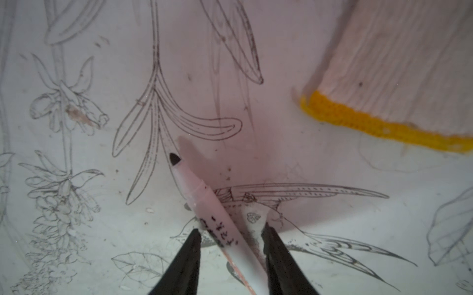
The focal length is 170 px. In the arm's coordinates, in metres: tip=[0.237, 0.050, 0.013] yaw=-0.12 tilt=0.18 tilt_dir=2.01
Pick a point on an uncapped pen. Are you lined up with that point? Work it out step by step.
Uncapped pen: pixel (205, 199)
Where the gripper would land: (230, 238)
Error right in the image ≈ -0.012 m
Error up in the image ≈ 0.025 m
Image right, in the arm's axes = (cos(yaw), sin(yaw)) = (cos(-0.12), sin(-0.12)) = (0.993, -0.120)
Image up, in the arm's axes = (-sin(yaw), cos(yaw)) = (0.120, 0.993)
Move = error right × image right + error up × image up = -0.012 × (0.993, -0.120) + 0.025 × (0.120, 0.993) = (-0.009, 0.026) m
New position = tip + move = (0.237, 0.050) + (-0.009, 0.026) = (0.228, 0.076) m
Length of the move = √((-0.009)² + 0.026²) = 0.028 m
Lined up (within 0.02 m)? 0.028 ≥ 0.02, so no
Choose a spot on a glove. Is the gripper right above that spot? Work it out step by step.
Glove: pixel (397, 76)
Where the gripper would land: (230, 238)
Error right in the image ≈ 0.065 m
Error up in the image ≈ 0.080 m
Image right, in the arm's axes = (cos(yaw), sin(yaw)) = (cos(-0.12), sin(-0.12)) = (0.993, -0.120)
Image up, in the arm's axes = (-sin(yaw), cos(yaw)) = (0.120, 0.993)
Move = error right × image right + error up × image up = 0.065 × (0.993, -0.120) + 0.080 × (0.120, 0.993) = (0.074, 0.072) m
New position = tip + move = (0.237, 0.050) + (0.074, 0.072) = (0.311, 0.122) m
Length of the move = √(0.074² + 0.072²) = 0.103 m
Lined up (within 0.02 m)? 0.103 ≥ 0.02, so no
